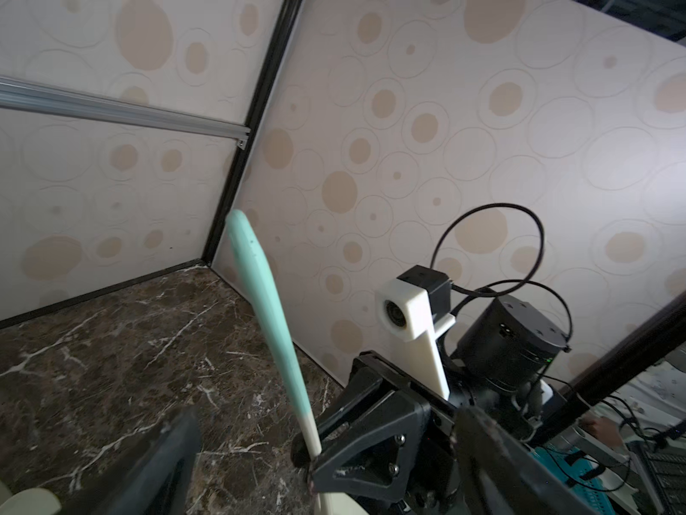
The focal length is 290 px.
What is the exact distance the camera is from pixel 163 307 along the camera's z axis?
0.734m

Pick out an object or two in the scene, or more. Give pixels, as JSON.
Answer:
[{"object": "mint handle", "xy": [268, 312]}]

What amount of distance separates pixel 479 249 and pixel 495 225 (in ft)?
0.192

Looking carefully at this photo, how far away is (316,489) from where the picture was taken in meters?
0.165

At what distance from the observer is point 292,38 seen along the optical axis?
28.94 inches

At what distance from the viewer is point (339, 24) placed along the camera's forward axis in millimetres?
687

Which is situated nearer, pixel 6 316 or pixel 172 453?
pixel 172 453

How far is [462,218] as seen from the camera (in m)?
0.656

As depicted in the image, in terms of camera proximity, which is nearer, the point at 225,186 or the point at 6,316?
the point at 6,316

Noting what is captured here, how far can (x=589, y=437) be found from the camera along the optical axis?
0.663 metres

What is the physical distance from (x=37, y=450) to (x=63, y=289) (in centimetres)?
34.1

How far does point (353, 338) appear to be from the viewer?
0.869 metres

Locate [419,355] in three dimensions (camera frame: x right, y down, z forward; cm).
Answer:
(5.4, 6.6, 21.3)

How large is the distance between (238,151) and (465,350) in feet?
2.647

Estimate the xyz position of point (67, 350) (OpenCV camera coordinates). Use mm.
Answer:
(-553, 175, 540)

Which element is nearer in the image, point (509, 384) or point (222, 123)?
point (509, 384)

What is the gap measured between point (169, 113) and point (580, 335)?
0.984m

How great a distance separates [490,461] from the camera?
0.081 meters
